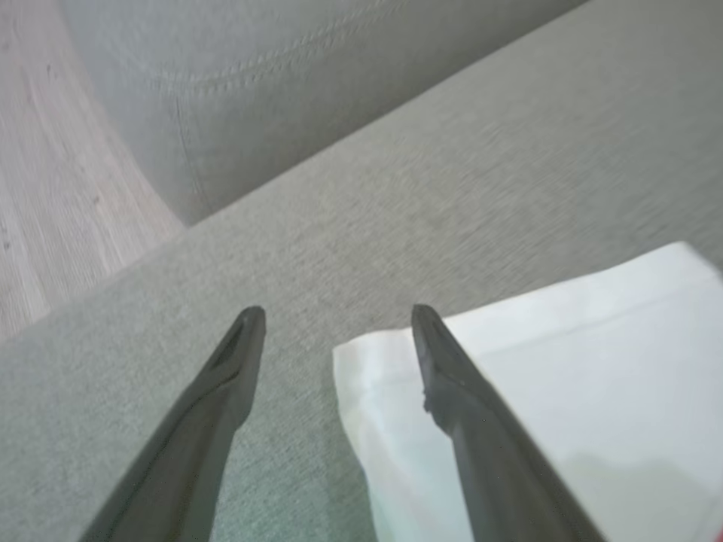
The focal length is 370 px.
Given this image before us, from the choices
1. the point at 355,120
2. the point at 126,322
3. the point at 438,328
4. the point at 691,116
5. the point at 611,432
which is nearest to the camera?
the point at 438,328

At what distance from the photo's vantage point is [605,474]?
122 millimetres

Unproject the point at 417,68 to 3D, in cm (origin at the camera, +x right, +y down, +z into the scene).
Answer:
(4.4, -16.2, 30.1)

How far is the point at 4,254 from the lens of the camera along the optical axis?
546mm

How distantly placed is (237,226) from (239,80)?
13.3 cm

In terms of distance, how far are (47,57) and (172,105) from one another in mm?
749

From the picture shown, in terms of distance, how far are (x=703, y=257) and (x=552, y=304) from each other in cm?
6.6

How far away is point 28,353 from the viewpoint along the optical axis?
15.2 cm

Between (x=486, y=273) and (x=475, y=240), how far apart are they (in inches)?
0.61

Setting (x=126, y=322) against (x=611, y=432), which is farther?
(x=126, y=322)

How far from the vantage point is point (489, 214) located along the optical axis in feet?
0.530

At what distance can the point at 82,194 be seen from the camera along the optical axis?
1.923 feet

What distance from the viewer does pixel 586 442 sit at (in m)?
0.126

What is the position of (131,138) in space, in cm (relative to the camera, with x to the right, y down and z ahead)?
(-18.9, -10.9, 29.0)

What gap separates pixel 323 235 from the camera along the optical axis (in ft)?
0.539

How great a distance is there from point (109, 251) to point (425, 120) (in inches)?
22.03

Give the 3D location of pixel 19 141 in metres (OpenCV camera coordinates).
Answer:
(-0.631, -0.242, 0.623)

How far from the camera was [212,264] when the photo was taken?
16.3 cm

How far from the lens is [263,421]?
129 mm

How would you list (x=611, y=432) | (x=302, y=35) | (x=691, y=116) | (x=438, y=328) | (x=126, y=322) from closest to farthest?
1. (x=438, y=328)
2. (x=611, y=432)
3. (x=126, y=322)
4. (x=691, y=116)
5. (x=302, y=35)

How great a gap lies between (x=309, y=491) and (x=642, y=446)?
11.3 cm
